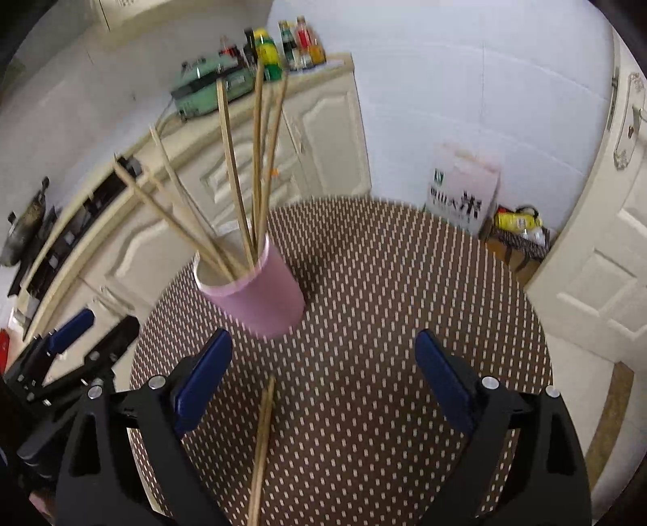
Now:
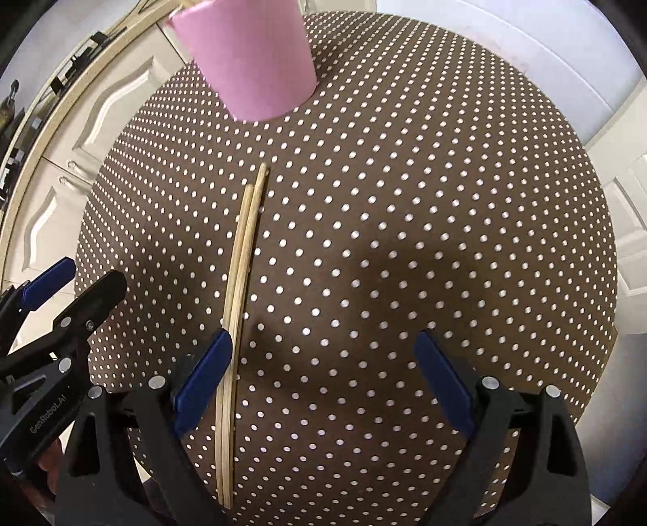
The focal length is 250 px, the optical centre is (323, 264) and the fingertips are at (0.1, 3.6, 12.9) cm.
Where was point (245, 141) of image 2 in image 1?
[259, 352]
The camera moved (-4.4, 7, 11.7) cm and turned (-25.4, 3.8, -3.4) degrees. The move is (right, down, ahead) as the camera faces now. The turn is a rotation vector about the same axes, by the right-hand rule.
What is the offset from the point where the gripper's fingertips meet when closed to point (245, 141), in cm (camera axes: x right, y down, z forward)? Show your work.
Same point in image 1: (259, 352)
Lens distortion: too large to triangulate
Depth by eye ≈ 15.5 cm
Right of the camera ≈ -5.5 cm
Down from the camera ≈ -8.7 cm
Offset = (right, down, depth) − fingertips = (-5.5, -8.7, 15.5) − (0.1, 3.6, 12.9) = (-5.6, -12.3, 2.6) cm
Would closing now pinch that exact spot? no
